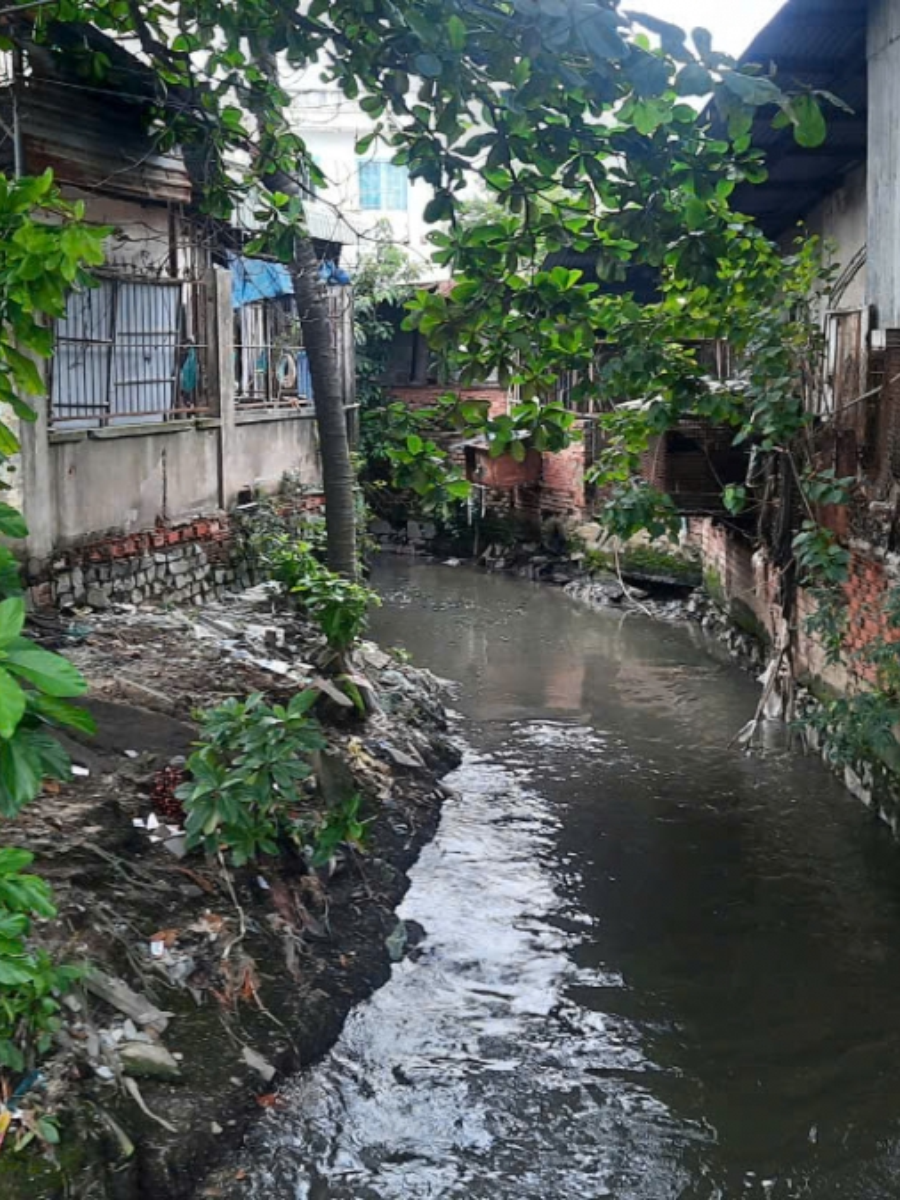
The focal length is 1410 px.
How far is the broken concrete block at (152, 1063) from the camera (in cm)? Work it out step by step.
Endpoints: (117, 1057), (179, 1063)
True span ≈ 23.1 cm
Span in the image = sqrt((179 - 117)^2 + (1063 - 1057)^2) = 62 px
Depth = focal length * true span / span in the image = 1410 * 23.1 / 62 = 525.3 cm
